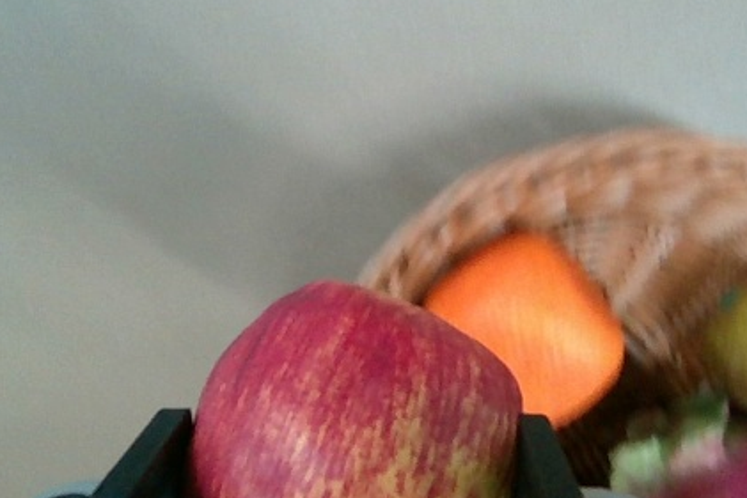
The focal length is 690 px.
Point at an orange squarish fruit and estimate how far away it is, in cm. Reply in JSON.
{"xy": [518, 295], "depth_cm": 23.9}
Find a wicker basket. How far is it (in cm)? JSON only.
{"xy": [671, 215], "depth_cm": 27.8}
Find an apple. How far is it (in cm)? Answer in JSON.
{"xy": [352, 454], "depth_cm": 11.9}
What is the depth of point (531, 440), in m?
0.140
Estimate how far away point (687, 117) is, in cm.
29.6
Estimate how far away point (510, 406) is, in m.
0.140
